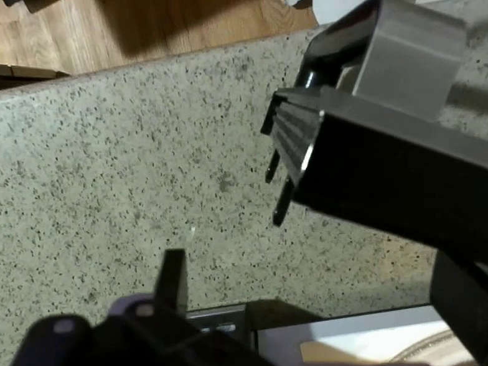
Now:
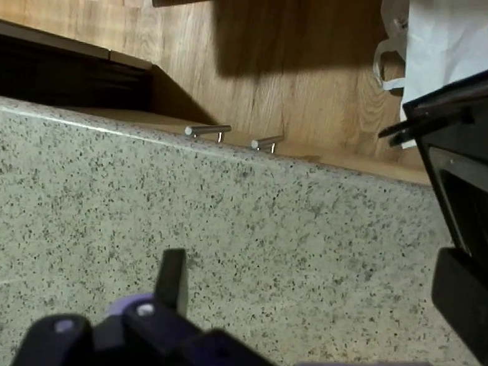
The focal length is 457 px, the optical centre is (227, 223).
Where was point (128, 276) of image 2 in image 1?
[163, 229]
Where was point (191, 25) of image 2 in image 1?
[77, 16]
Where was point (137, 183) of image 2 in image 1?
[136, 127]
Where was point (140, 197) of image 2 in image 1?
[144, 139]
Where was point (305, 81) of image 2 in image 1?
[213, 28]
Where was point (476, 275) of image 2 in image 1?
on the gripper
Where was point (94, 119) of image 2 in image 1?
[61, 80]
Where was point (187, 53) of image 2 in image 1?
[86, 48]
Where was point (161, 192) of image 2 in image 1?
[164, 124]
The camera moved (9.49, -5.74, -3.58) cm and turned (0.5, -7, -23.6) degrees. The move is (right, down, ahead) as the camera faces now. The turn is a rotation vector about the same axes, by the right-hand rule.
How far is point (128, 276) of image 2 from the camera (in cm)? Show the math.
Match in image 1: (163, 229)
Lens distortion: small
Corrected for the turn = (163, 229) rotated by (-0.5, 7, 23.6) degrees = (220, 218)
Shift in x = 220 − 128 = 92 px
Pixels from centre = 220 − 227 = -7 px
Depth = (focal length × move right − pixels from centre × move ahead) ÷ shift = (457 × 9.49 − (-7) × (-3.58)) ÷ 92 = (4336.93 − 25.06) ÷ 92 = 4311.87 ÷ 92 = 46.9 cm
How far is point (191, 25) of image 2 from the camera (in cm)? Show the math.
Match in image 1: (77, 16)
Lens distortion: small
Corrected for the turn = (77, 16) rotated by (-0.5, 7, 23.6) degrees = (227, -6)
Shift in x = 227 − 191 = 36 px
Pixels from centre = 227 − 227 = 0 px
Depth = (focal length × move right − pixels from centre × move ahead) ÷ shift = (457 × 9.49 − 0 × (-3.58)) ÷ 36 = (4336.93 − 0) ÷ 36 = 4336.93 ÷ 36 = 120.5 cm
